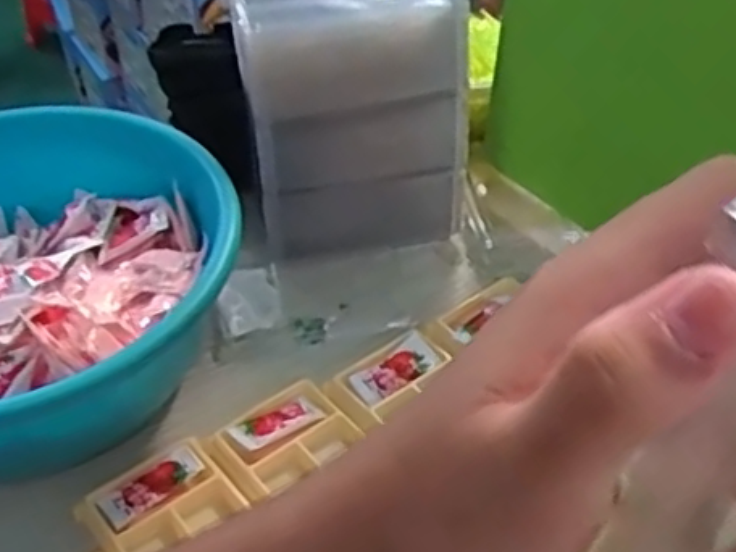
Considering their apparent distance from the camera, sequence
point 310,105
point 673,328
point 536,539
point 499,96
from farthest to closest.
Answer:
point 499,96, point 310,105, point 536,539, point 673,328

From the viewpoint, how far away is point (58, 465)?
0.502m

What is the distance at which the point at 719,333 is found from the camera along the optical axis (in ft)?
0.517

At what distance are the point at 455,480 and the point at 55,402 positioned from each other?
0.926 feet

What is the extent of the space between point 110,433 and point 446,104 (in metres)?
0.289

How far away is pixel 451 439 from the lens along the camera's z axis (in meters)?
0.195

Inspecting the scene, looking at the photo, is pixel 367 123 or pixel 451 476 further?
pixel 367 123

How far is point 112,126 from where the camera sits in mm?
599

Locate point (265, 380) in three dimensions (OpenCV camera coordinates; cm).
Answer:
(-6.4, 6.5, 56.4)

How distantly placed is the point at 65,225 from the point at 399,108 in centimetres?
22.8

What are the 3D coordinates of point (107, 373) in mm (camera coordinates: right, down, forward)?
(-125, 47, 431)

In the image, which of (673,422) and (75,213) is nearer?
(673,422)

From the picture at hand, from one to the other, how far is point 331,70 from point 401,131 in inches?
2.53

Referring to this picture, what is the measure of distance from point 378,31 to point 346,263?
16.6 cm

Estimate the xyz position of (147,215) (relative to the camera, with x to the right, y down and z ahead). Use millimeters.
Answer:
(-141, -39, 577)

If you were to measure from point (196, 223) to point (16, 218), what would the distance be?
163 millimetres

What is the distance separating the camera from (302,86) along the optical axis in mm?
555

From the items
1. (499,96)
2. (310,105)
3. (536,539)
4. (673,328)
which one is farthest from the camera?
(499,96)

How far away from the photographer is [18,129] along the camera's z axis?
59.1cm

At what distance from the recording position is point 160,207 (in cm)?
56.9

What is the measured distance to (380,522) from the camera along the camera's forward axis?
8.14 inches

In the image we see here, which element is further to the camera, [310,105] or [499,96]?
[499,96]

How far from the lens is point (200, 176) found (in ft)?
1.833
